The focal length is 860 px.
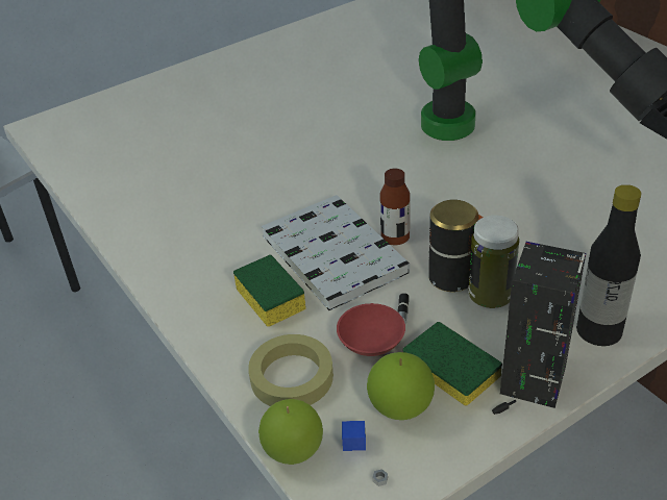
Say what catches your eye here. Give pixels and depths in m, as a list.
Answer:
- sponge (455, 363): 1.095 m
- can (450, 244): 1.168 m
- bottle (611, 272): 1.054 m
- book (335, 251): 1.282 m

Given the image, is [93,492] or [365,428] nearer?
[365,428]

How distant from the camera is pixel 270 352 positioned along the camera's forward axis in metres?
1.134

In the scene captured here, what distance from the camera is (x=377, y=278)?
1.236 metres

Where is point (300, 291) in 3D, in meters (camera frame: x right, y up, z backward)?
(-0.046, -0.057, -1.195)

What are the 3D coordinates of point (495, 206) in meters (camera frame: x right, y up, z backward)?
(0.258, 0.069, -1.374)

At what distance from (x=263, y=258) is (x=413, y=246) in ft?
0.762

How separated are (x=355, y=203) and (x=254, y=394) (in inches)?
16.38

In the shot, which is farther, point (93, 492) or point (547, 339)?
point (93, 492)

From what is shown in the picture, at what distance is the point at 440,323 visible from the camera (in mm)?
1149

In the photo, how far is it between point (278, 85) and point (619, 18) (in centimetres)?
73.3

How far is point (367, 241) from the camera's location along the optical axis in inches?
51.01

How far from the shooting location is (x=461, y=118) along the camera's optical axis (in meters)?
1.512

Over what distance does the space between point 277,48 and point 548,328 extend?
1.051m

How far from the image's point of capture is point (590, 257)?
3.529 ft

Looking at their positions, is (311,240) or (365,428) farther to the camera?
(311,240)

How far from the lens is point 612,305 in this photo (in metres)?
1.088

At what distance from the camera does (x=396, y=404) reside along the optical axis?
1018mm
